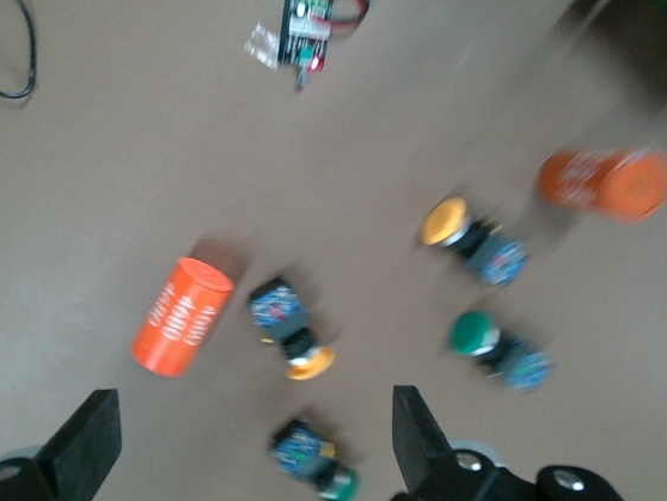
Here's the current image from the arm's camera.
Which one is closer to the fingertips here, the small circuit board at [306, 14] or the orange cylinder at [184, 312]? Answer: orange cylinder
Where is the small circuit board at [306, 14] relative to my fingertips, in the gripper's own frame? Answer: right by 23 mm, up by 198 mm and forward by 192 mm
